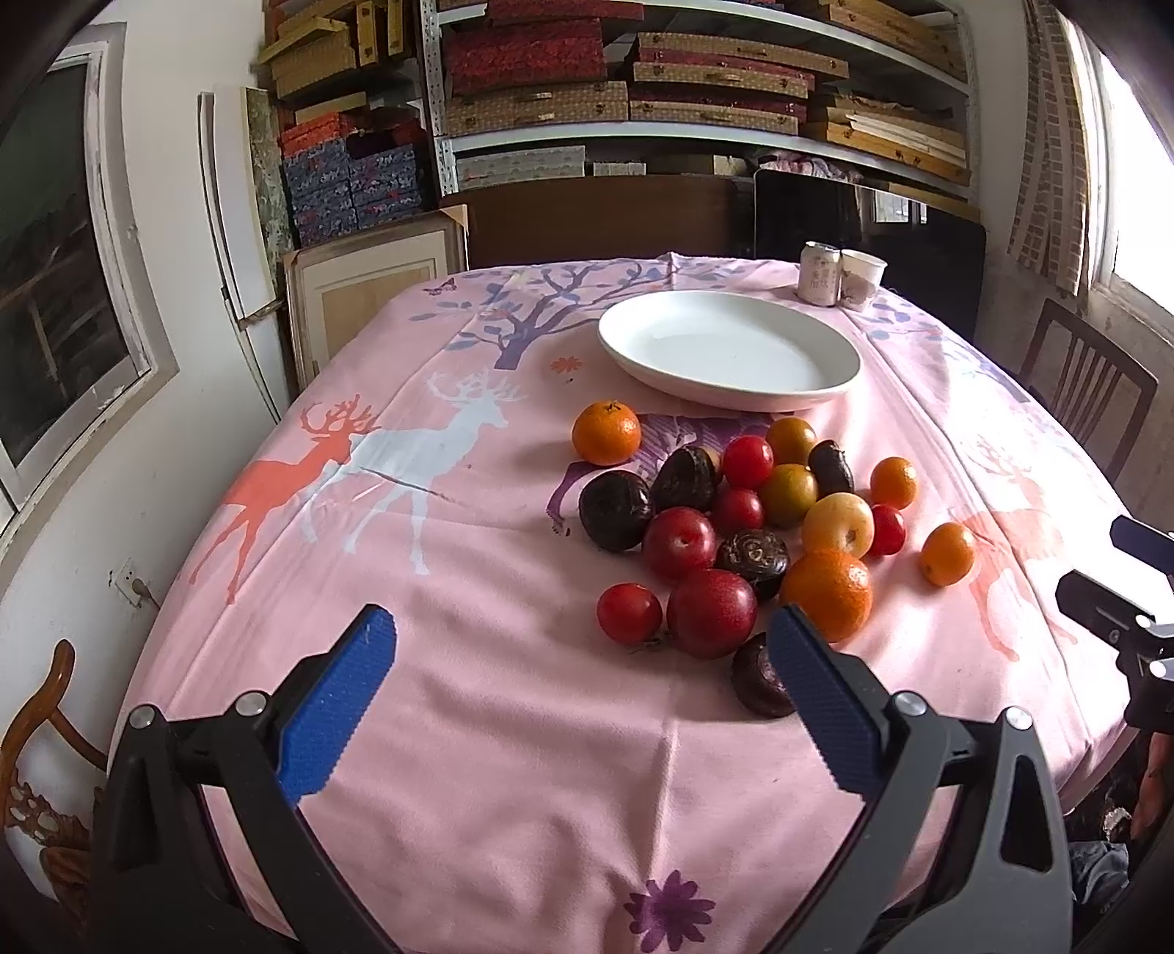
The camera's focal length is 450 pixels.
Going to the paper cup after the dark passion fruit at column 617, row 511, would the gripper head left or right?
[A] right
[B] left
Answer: [A] right
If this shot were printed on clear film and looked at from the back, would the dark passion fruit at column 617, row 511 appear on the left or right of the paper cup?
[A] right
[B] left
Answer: [A] right
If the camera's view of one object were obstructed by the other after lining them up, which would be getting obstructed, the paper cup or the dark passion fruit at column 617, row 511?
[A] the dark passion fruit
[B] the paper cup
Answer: [B] the paper cup
